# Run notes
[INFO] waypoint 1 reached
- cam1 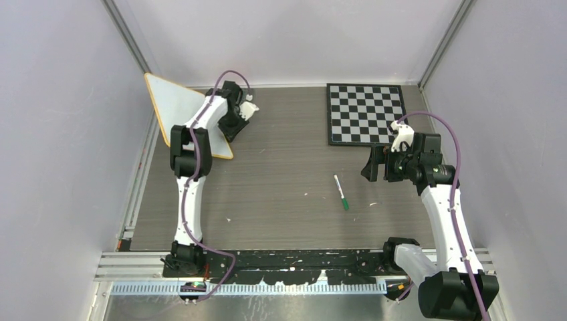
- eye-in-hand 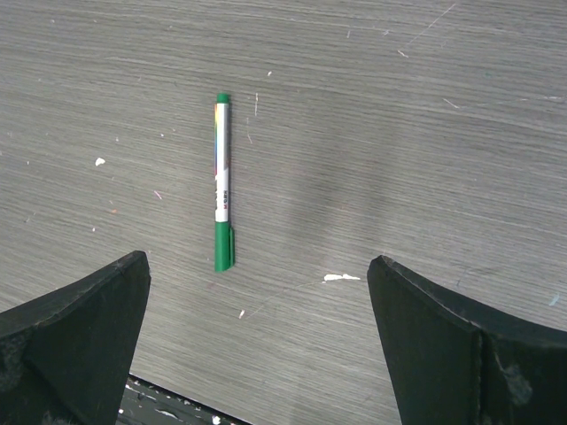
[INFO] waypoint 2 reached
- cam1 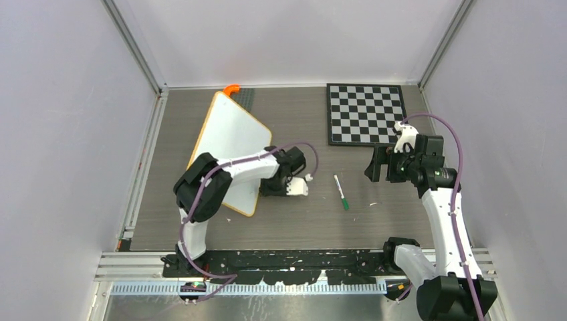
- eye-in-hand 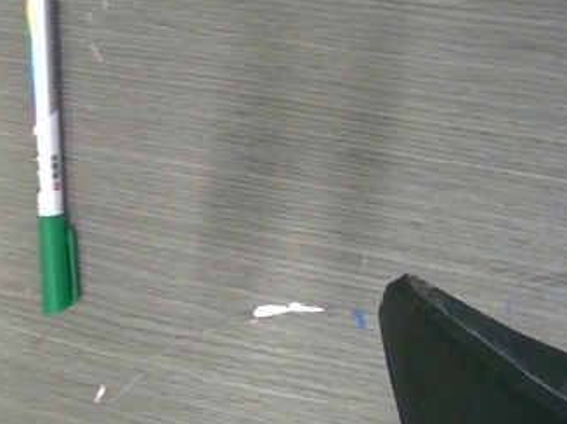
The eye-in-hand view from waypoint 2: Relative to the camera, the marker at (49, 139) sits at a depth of 0.296 m.
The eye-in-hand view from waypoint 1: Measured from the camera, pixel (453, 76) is 0.264 m away.
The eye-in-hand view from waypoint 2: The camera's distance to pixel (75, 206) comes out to 0.307 m.
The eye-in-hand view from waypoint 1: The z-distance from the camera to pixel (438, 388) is 0.093 m.
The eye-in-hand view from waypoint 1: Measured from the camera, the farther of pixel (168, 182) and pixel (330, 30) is pixel (168, 182).
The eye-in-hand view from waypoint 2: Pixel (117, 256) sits 0.308 m from the camera.
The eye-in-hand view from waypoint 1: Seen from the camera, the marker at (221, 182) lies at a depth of 0.302 m.
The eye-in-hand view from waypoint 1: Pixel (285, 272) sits 0.307 m from the camera.
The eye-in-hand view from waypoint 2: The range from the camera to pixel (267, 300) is 0.304 m.
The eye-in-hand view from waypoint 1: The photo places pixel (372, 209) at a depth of 0.286 m.
